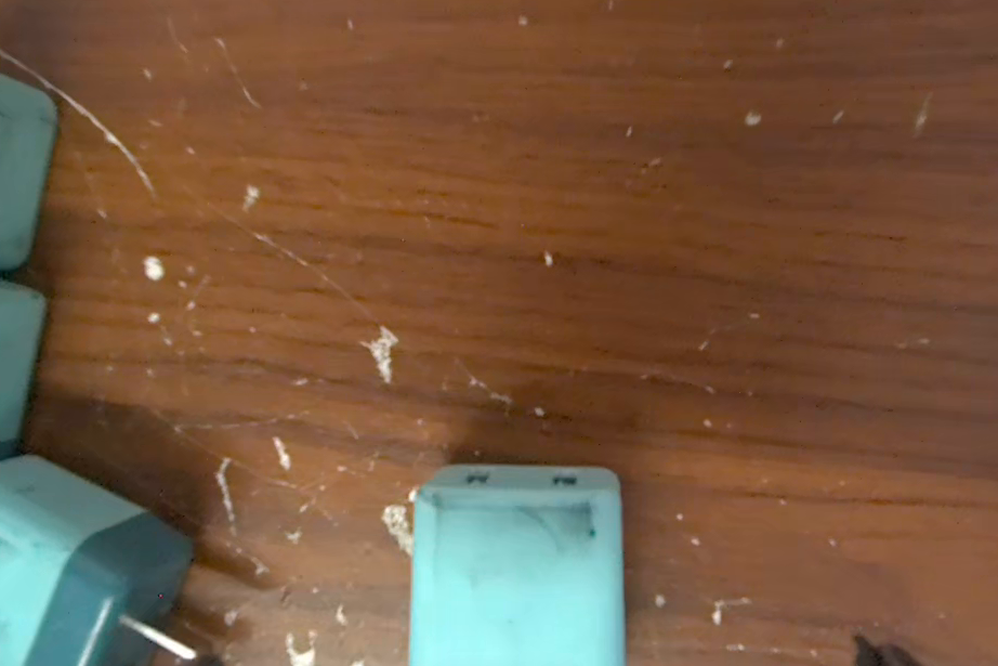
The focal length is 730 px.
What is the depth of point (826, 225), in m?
0.154
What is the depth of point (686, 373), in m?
0.156
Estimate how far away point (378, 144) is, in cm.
16.4
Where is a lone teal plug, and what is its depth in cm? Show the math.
Location: (515, 608)
Opposite edges: (409, 624), (626, 624)
Apparent size = 626 − 409 = 217 px
Real size ≈ 3.9 cm
Distance from the camera = focal length × real size / apparent size = 730 × 3.9 / 217 = 13.1 cm
